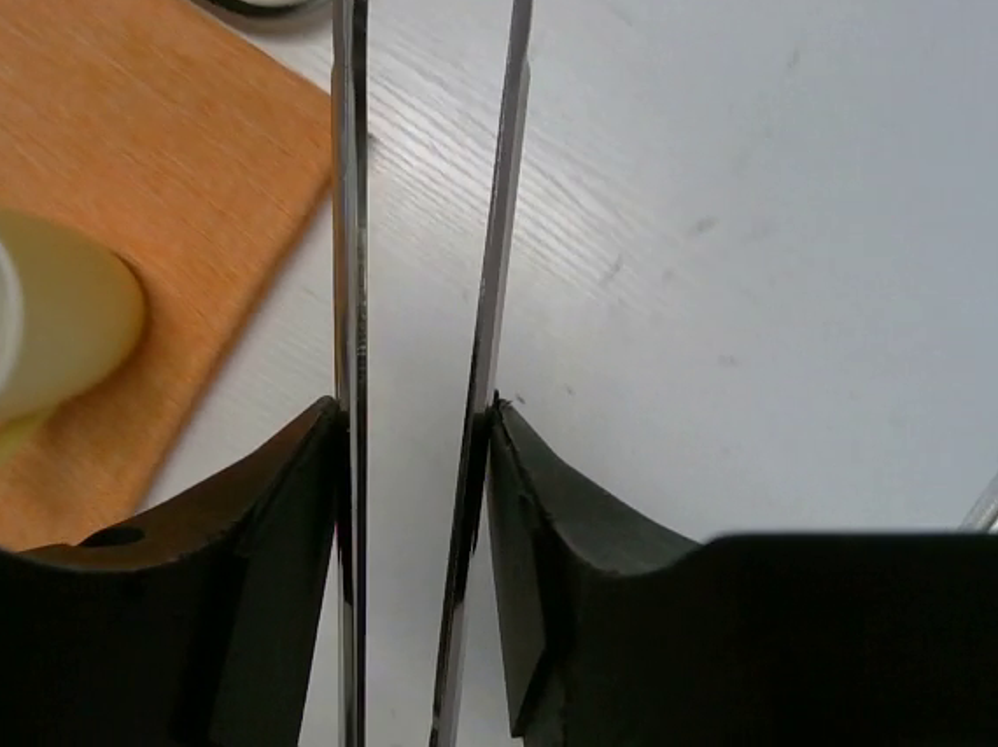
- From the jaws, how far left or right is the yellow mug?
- 0.122 m left.
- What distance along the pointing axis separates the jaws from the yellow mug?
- ~0.053 m.
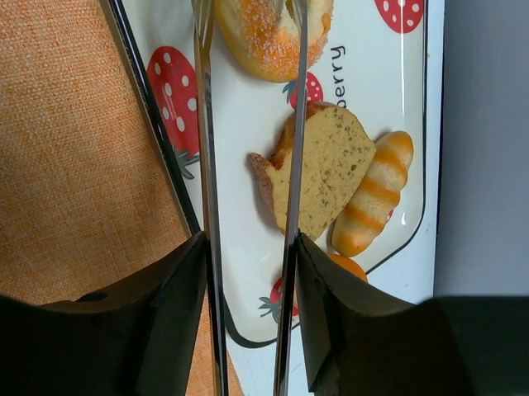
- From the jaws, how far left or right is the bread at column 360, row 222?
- 0.092 m right.
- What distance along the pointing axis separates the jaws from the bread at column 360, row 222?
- ~0.090 m.
